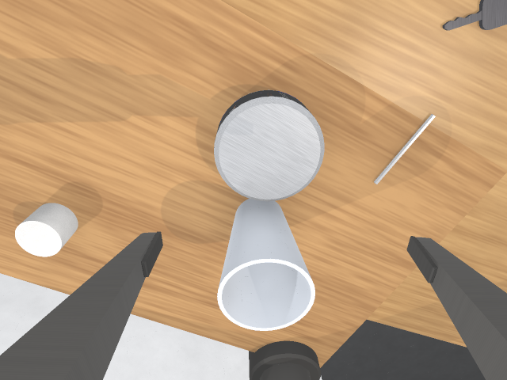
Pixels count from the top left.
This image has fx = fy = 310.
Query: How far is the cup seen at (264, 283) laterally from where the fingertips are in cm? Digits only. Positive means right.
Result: -0.6
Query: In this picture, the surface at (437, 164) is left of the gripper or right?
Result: right
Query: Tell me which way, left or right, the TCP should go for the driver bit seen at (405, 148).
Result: right
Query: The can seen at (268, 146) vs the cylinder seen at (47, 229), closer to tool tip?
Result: can
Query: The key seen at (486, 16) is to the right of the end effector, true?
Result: Yes
